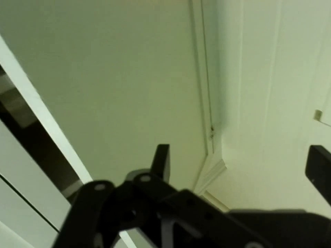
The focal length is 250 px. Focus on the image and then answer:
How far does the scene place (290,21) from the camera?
42.2cm

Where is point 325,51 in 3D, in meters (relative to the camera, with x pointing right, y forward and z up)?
(0.268, 0.401, 0.121)

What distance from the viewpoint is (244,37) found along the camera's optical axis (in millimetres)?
522

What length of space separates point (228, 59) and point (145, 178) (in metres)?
0.535

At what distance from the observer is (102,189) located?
4.23 inches

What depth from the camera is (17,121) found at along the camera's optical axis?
0.418 metres

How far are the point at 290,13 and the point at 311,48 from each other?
69 millimetres

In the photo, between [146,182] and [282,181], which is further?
[282,181]

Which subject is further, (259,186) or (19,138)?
(259,186)

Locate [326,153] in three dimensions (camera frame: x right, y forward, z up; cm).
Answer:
(8.9, 13.2, -1.6)

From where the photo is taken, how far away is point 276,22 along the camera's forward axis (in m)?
0.445

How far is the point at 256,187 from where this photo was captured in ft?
2.548

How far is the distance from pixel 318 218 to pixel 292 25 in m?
0.428

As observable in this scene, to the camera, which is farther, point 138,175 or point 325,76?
point 325,76

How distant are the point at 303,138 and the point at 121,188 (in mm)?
524

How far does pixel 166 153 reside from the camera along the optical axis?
14.2cm

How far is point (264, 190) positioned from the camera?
0.751 m

